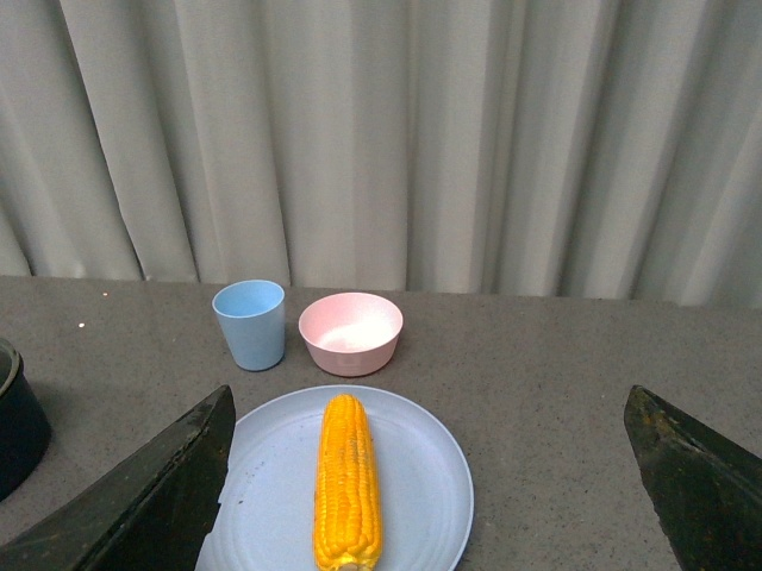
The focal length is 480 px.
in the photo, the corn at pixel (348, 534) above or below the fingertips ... below
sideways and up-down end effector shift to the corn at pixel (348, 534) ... 3.1 cm left, then 23.2 cm down
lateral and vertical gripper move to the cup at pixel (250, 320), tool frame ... 14.7 cm left, then 20.7 cm down
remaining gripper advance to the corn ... 11.7 cm
